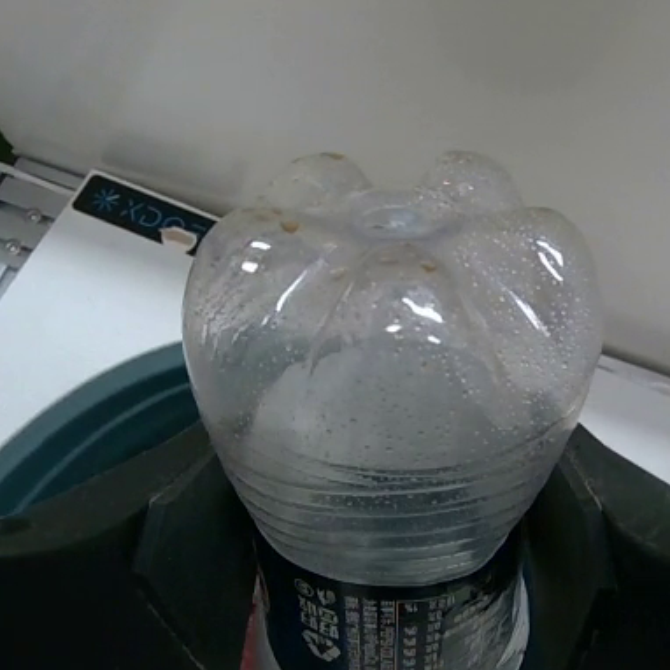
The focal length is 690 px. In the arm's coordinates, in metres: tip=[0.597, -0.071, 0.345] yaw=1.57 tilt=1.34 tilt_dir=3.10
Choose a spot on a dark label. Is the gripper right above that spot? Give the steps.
Dark label: pixel (390, 644)
Going straight down, the gripper lands at: (329, 571)
Gap right in the picture ≈ -0.003 m
Gap up in the picture ≈ -0.049 m
Picture right, in the arm's axes = (cos(yaw), sin(yaw)) = (cos(1.57), sin(1.57)) = (0.001, 1.000)
Picture up, in the arm's axes = (-sin(yaw), cos(yaw)) = (-1.000, 0.001)
Move = gap right * picture right + gap up * picture up = -0.003 * (0.001, 1.000) + (-0.049) * (-1.000, 0.001) = (0.049, -0.003) m
Goal = tip + move = (0.597, -0.071) + (0.049, -0.003) = (0.646, -0.074) m
Distance to move = sqrt(0.049^2 + (-0.003)^2) = 0.049 m
Lined up (within 0.02 m)? 0.049 >= 0.02, so no
